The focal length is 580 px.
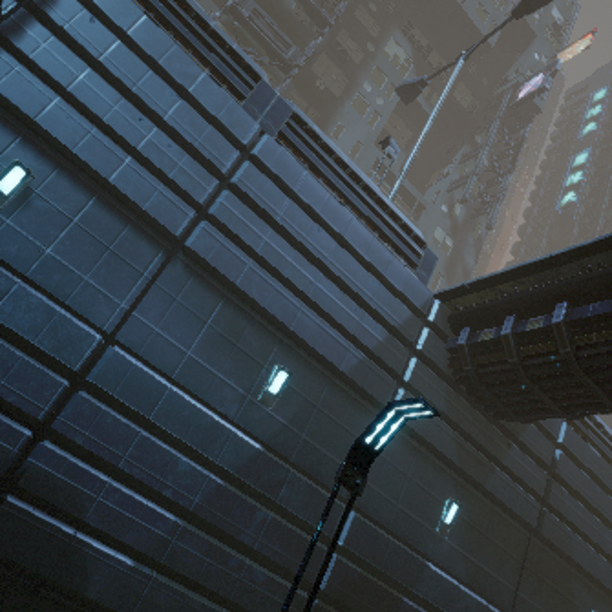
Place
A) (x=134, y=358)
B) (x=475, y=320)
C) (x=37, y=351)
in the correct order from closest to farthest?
(x=37, y=351), (x=134, y=358), (x=475, y=320)

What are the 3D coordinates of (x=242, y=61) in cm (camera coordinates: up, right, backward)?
(560, -144, -1381)

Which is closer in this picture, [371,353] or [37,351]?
[37,351]

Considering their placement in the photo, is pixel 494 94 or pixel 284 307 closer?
pixel 284 307

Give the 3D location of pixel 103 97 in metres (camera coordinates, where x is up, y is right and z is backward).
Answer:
(3.85, -3.75, -11.26)

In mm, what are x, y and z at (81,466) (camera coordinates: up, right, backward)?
(-2619, -3612, -9519)

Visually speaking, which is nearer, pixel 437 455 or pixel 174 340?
pixel 174 340

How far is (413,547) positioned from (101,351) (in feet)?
26.9

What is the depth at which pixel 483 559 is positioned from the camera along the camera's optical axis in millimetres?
14269

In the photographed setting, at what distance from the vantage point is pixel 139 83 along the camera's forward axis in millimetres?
11757

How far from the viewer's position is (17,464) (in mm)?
9411

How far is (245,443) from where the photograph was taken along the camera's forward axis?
1121cm

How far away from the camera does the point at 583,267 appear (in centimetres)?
1255

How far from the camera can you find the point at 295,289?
12.8m

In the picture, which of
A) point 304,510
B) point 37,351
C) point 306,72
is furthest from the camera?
point 306,72

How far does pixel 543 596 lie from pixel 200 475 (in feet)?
35.0

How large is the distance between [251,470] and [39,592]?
393cm

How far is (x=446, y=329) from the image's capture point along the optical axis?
15102 mm

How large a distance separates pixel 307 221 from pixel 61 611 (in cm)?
877

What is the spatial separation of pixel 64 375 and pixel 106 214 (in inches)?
120

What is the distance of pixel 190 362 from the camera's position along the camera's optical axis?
1121cm

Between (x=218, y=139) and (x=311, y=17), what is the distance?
23580 millimetres

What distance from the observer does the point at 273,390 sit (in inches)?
471
